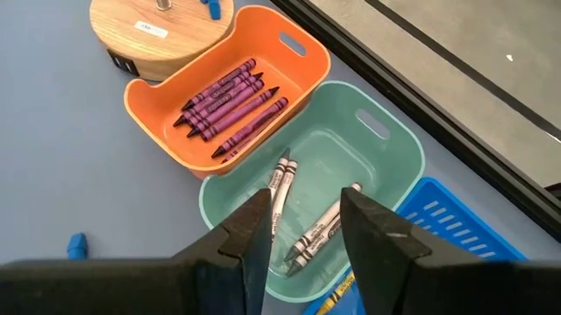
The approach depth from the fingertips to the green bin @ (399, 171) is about 11.7 cm.
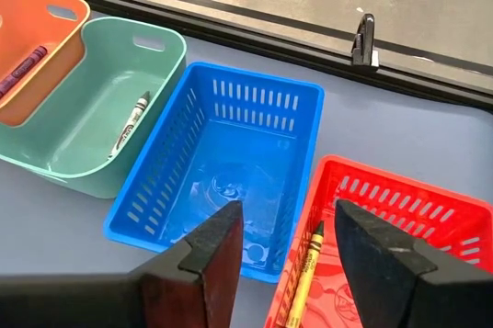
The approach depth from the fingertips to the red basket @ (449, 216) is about 7.9 cm.
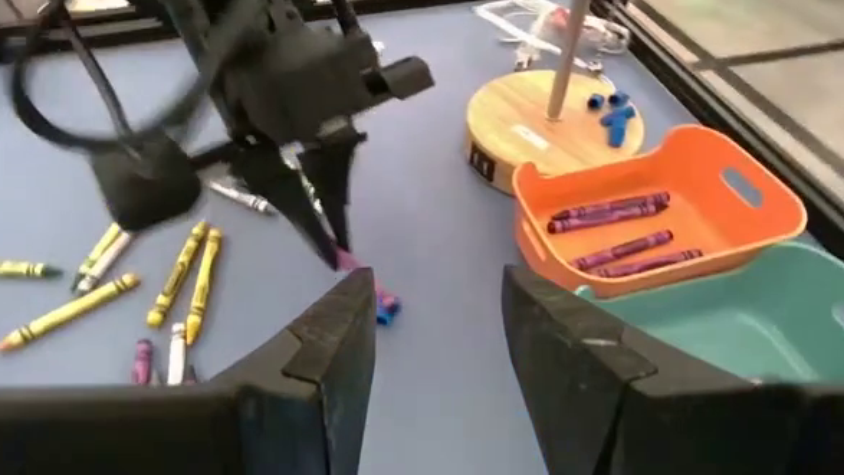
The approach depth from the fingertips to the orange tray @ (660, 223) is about 21.8 cm.
